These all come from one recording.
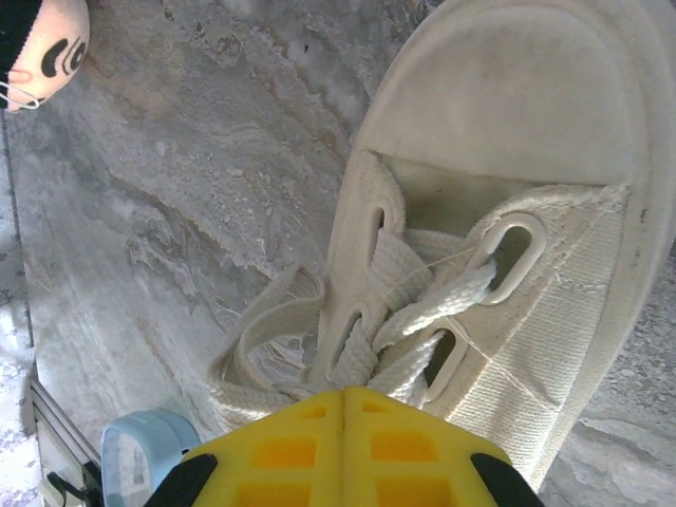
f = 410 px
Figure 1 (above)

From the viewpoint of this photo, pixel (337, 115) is 18 cm away.
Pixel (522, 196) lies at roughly 9 cm from the camera.
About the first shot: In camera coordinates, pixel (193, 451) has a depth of 7 cm.
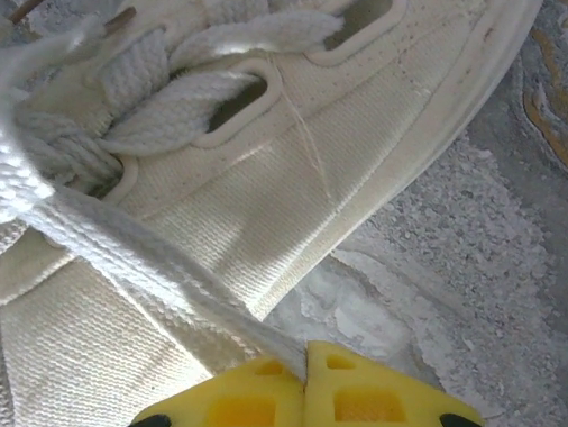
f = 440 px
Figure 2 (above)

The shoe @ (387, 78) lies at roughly 9 cm from the camera.
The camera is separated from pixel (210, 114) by 9 cm.
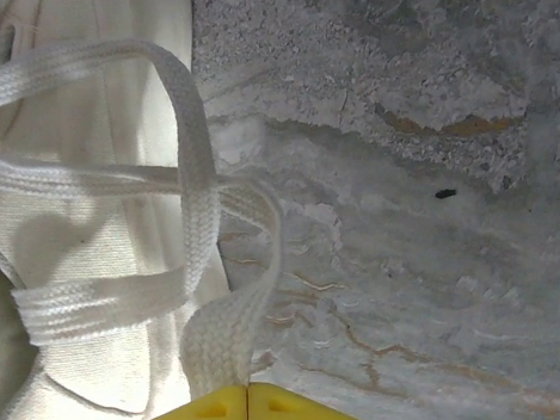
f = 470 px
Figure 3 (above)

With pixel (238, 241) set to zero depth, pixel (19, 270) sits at -4 cm.
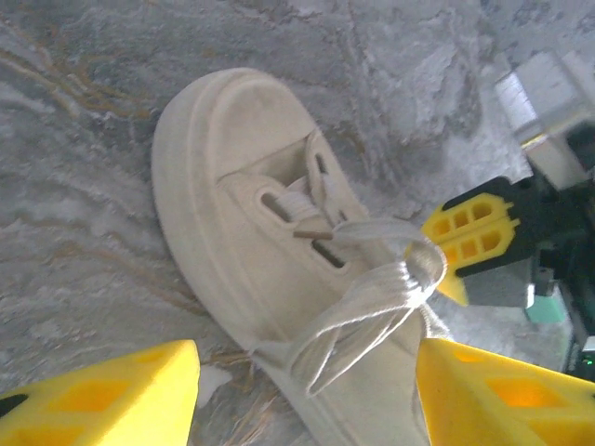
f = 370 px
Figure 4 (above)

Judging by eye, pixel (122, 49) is 19 cm from the camera.
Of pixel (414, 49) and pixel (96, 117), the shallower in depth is pixel (96, 117).
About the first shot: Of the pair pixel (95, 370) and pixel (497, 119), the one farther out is pixel (95, 370).
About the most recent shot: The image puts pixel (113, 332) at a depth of 16 cm.
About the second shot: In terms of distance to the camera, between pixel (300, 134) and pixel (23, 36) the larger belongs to pixel (23, 36).
